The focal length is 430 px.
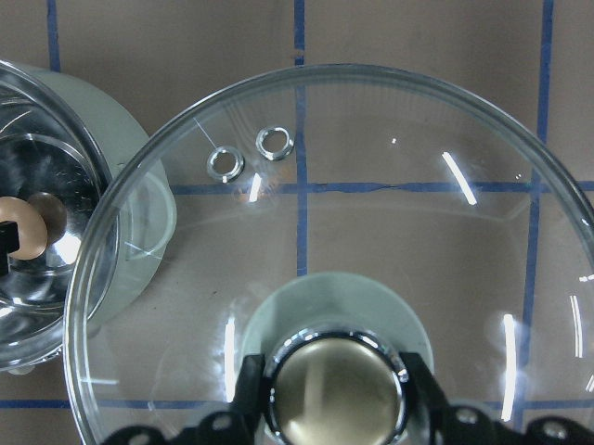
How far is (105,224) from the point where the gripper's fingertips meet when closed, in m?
0.119

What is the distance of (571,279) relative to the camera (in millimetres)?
440

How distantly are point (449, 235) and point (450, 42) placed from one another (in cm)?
18.7

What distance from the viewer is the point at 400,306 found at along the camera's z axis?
159 mm

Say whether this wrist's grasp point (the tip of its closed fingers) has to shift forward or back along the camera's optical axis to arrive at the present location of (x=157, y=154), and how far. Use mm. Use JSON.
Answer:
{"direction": "forward", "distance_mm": 35}

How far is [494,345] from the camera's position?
0.450 meters

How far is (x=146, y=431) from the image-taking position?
106mm

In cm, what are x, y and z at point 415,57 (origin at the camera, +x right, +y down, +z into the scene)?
(11.2, -16.0, 41.6)

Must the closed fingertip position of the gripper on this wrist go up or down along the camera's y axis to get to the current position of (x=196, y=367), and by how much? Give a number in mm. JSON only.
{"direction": "down", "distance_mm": 83}

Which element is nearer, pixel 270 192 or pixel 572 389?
pixel 270 192

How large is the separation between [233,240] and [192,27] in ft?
0.689

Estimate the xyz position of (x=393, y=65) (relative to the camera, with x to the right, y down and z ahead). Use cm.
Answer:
(9.2, -15.2, 41.7)

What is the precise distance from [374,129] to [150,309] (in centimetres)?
27.8

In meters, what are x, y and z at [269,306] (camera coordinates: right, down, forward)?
(-0.011, 0.030, 0.156)

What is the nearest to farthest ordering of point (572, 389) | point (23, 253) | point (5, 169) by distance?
point (23, 253) → point (5, 169) → point (572, 389)

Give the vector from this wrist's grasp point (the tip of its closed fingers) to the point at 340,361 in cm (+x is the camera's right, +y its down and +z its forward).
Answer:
(0.1, -1.5, -2.7)

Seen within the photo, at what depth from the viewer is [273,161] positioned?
15.83 inches

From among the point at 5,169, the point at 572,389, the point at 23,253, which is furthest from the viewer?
the point at 572,389

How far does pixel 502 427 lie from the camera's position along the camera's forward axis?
0.112 m

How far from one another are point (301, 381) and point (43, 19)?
1.489 feet

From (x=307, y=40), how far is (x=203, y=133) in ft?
0.854

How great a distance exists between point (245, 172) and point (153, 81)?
13.5 centimetres

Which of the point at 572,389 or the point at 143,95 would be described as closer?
the point at 143,95

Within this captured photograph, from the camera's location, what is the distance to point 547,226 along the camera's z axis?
1.419 feet

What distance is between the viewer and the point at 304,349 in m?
0.135

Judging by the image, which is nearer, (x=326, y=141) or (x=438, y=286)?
(x=326, y=141)

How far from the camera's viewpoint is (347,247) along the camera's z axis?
441 millimetres
